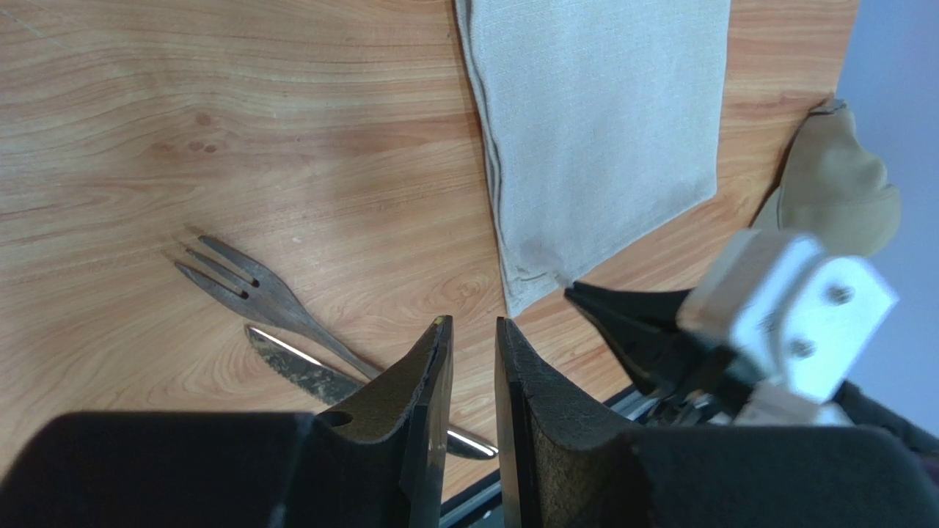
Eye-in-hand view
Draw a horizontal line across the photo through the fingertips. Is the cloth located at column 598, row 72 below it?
No.
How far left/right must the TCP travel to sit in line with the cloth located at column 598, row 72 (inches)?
Right 3.1 inches.
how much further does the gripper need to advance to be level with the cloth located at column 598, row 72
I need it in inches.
Approximately 8.7 inches.
